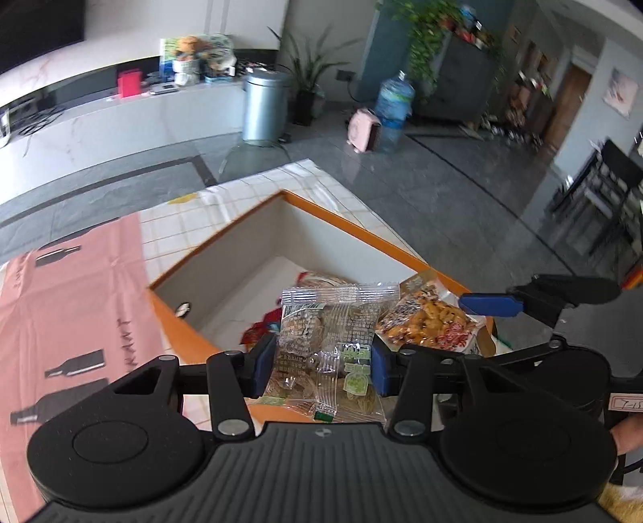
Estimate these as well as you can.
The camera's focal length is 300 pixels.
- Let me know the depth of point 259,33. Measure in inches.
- About 54 in from the camera.
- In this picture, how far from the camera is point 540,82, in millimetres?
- 3035 mm or so.
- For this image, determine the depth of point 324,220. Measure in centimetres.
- Close to 36 cm.
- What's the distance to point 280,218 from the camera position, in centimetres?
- That's 38 cm.
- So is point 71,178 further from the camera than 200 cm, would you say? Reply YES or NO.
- NO
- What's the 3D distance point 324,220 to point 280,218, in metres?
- Straight line: 0.07 m.
